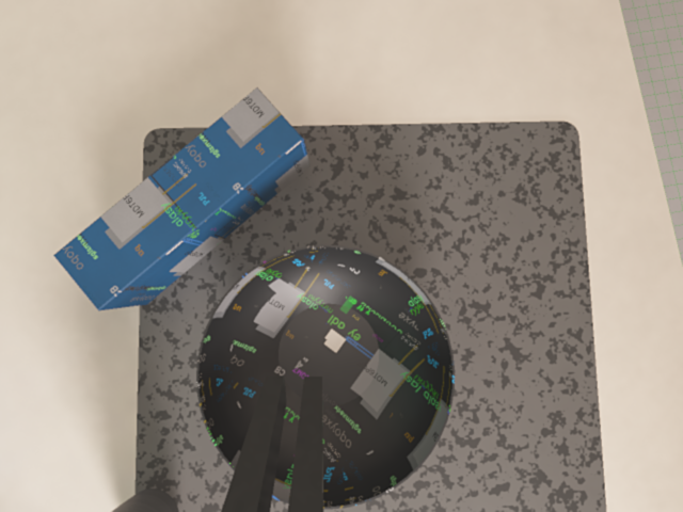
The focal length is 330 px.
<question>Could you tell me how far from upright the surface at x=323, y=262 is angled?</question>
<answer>36 deg</answer>
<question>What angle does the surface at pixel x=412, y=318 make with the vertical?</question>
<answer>40 deg</answer>
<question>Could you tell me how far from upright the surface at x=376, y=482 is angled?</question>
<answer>10 deg</answer>
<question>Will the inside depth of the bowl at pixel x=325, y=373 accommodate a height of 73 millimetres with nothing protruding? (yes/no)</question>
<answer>no</answer>
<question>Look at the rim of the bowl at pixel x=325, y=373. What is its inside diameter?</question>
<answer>148 millimetres</answer>
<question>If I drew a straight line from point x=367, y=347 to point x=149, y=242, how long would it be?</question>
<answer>160 millimetres</answer>
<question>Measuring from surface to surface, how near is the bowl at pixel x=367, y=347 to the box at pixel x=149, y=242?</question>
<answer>41 millimetres</answer>
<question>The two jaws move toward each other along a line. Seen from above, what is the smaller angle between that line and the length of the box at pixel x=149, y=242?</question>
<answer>42 deg</answer>
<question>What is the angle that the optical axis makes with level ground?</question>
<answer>86 deg</answer>
